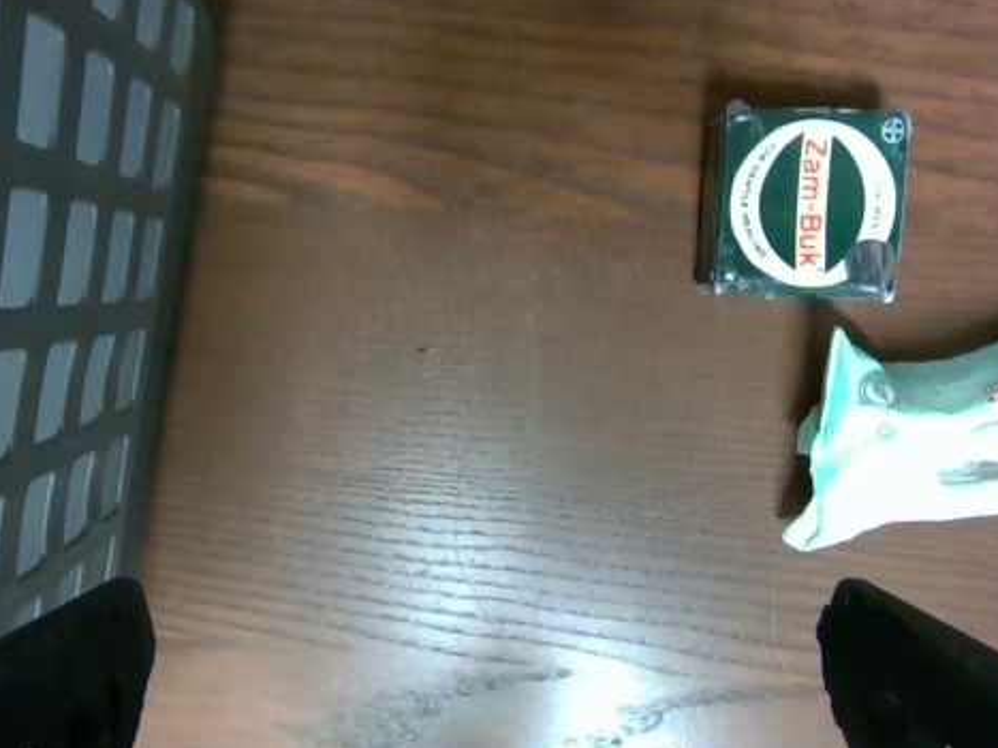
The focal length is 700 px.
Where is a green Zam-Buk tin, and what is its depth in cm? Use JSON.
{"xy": [804, 178], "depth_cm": 23.1}
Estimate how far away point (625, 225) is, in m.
0.261
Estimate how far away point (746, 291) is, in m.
0.261
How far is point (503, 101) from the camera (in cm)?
25.9
